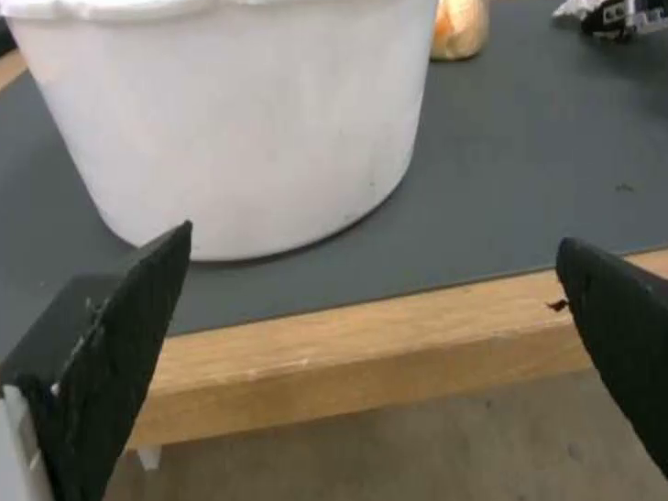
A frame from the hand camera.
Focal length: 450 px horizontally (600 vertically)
**Which object, the bowl at <237, 98> or the point at <74, 303>, has more distance to the camera?**
The bowl at <237, 98>

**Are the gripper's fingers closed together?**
No, they are apart.

**For the log: distance between the point at <402, 87> and the bowl at <237, 98>? Roughly is fine. Don't use digits.**
Eight centimetres

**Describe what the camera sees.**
Two dark gripper fingers reach in from the left and right edges, in front of a dark grey tabletop with a light wooden edge. A large white container stands on the table, with a rounded tan and orange item partly in view behind it and a black and white object in the far corner. A plain greyish-brown floor shows below the table.

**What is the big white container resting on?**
The dark grey tabletop.

**what is distance of the point at <421, 433> to the camera
Roughly is fine. Don't use digits.**
One hundred five centimetres

